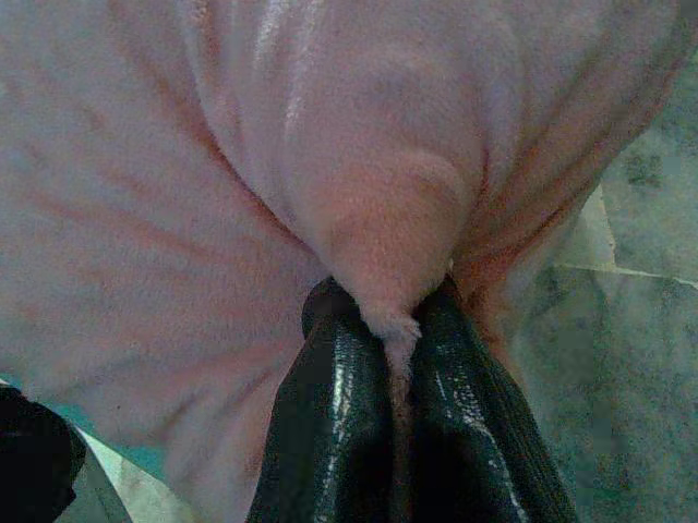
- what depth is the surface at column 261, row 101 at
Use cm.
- approximately 8.7 centimeters
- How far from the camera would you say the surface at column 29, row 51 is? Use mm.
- approximately 119 millimeters
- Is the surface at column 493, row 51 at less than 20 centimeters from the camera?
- yes
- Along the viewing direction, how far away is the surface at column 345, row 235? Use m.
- approximately 0.068 meters
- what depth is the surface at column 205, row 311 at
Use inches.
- approximately 4.2 inches
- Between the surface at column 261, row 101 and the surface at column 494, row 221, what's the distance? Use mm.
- approximately 54 millimeters
